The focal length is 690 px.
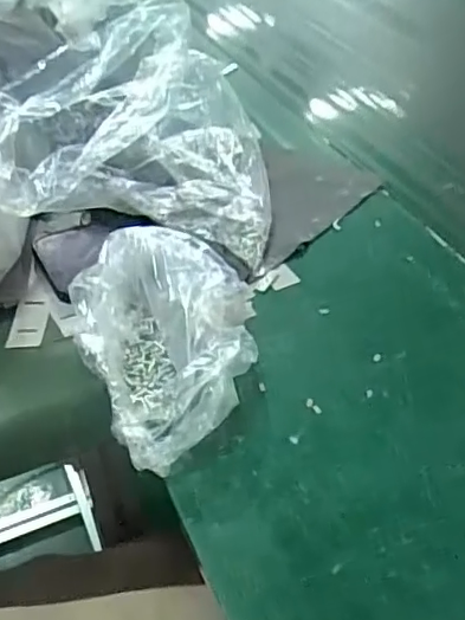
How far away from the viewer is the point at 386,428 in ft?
1.428

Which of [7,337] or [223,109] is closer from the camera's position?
[7,337]

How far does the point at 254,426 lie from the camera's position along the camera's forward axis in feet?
1.429

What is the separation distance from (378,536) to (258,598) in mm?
76

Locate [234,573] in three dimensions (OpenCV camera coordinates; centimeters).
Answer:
(0.1, 14.1, 36.5)

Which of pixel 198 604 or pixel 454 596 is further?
pixel 198 604

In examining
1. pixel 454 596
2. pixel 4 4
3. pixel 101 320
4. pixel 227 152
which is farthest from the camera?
pixel 4 4

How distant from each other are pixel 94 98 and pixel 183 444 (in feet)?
1.014

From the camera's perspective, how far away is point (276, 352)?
48.6cm

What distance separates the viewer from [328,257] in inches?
22.15

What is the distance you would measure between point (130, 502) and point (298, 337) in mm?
252

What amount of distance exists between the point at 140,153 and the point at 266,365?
208 mm

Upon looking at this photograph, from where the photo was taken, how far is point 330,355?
1.578ft

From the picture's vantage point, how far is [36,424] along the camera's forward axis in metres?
0.437

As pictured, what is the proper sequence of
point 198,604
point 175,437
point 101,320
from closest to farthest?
1. point 175,437
2. point 101,320
3. point 198,604

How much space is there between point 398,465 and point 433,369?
0.279 ft

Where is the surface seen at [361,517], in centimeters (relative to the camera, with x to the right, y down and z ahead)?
(7.1, 11.7, 39.2)

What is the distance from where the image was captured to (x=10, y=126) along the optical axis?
1.596ft

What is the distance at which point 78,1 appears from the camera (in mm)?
832

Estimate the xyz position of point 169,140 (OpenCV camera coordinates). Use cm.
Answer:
(-6.0, -15.7, 64.6)

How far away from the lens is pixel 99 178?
51.8cm

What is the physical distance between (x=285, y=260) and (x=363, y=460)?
0.625ft

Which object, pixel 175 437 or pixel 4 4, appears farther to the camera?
pixel 4 4
